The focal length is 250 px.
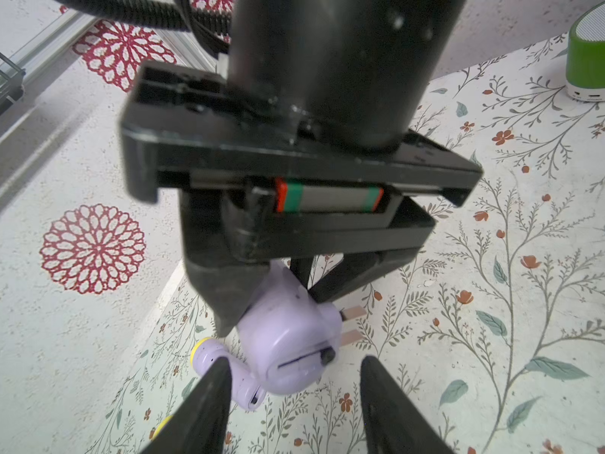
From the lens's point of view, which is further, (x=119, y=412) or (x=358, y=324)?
(x=119, y=412)

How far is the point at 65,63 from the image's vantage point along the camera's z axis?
46.2 centimetres

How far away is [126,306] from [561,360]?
2.157 ft

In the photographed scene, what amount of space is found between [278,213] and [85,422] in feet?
2.30

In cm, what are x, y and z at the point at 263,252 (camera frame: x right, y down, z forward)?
(-1.1, 0.6, 6.9)

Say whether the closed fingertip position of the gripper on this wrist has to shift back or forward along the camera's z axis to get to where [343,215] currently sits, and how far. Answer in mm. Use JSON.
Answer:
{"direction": "back", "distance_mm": 24}

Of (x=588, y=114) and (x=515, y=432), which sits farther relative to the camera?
(x=588, y=114)

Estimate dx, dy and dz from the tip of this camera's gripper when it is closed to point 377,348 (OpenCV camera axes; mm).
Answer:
(74, 62, 155)

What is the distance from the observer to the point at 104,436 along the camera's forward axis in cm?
47.3

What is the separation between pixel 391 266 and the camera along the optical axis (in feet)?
0.33

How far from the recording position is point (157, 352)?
49.9cm

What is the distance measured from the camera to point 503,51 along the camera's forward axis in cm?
37.0

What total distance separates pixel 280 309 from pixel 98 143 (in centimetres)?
59.2

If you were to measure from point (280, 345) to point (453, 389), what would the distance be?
0.18 meters

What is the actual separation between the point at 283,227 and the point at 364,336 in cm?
23.5

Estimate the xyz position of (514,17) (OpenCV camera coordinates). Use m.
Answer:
(0.283, -0.262, 0.340)

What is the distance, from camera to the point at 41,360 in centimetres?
45.0

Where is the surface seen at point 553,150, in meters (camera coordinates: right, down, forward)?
(0.236, -0.068, 0.241)

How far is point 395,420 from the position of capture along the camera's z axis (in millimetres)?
70

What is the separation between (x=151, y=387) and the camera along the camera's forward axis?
456mm

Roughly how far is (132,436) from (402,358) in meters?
0.47

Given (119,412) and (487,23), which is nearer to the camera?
(487,23)

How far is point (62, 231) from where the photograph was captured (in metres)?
0.46

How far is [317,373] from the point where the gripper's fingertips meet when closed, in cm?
2.3

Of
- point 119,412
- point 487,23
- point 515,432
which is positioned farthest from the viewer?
point 119,412

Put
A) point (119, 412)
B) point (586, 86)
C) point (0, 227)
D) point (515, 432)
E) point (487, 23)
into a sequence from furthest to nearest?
1. point (119, 412)
2. point (0, 227)
3. point (487, 23)
4. point (586, 86)
5. point (515, 432)

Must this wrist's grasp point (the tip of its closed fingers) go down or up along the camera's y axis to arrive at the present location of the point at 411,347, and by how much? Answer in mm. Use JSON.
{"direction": "down", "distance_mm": 53}
